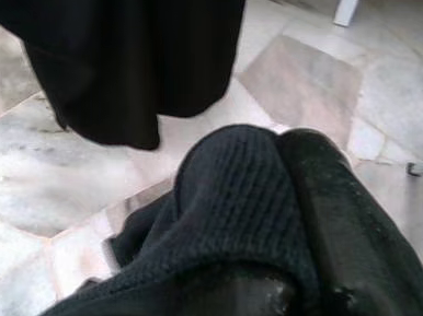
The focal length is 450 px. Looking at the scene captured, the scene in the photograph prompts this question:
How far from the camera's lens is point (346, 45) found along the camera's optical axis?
3.590 feet

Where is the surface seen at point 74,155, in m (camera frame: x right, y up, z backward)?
(-0.279, 0.004, -0.899)

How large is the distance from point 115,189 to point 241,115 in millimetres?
313

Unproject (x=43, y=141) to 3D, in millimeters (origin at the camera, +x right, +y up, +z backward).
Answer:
(-347, 34, -913)

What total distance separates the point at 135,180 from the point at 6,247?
10.35 inches

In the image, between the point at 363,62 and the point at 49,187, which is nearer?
the point at 49,187

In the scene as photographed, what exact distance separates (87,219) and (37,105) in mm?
301

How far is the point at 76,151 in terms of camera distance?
904 millimetres

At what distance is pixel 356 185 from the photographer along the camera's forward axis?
79 mm

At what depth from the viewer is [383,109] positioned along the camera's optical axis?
3.248 ft

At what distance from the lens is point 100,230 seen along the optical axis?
81.5 centimetres

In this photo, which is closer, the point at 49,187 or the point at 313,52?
the point at 49,187

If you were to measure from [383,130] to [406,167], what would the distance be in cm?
9.8

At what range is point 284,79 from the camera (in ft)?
3.373

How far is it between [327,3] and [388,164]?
495 millimetres

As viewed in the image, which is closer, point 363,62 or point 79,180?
point 79,180

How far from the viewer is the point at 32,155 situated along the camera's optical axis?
35.25 inches

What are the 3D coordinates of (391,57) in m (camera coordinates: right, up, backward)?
(0.436, 0.244, -1.077)

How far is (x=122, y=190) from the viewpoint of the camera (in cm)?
86.1

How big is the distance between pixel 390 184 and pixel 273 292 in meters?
0.880

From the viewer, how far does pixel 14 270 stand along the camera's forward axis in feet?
2.525
